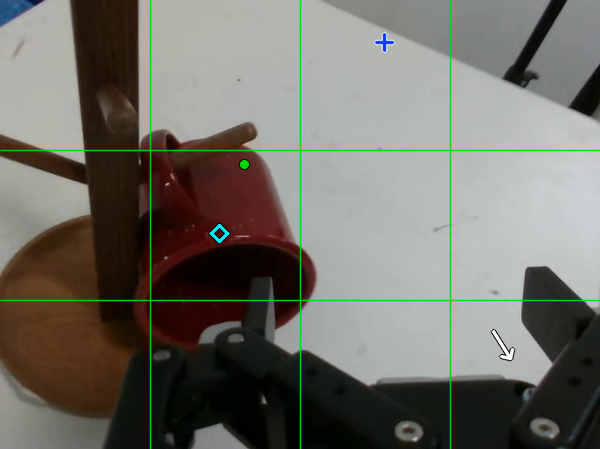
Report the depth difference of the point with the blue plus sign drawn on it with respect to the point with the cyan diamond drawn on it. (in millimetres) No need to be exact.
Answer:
Looks like 374 millimetres.
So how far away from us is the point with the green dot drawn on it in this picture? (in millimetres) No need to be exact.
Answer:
Close to 324 millimetres.
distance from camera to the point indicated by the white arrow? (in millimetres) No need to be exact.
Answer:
It's roughly 424 millimetres from the lens.
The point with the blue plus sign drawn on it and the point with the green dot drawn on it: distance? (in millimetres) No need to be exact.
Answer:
Approximately 388 millimetres.
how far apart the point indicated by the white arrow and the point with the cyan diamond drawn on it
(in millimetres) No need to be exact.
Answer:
About 263 millimetres.
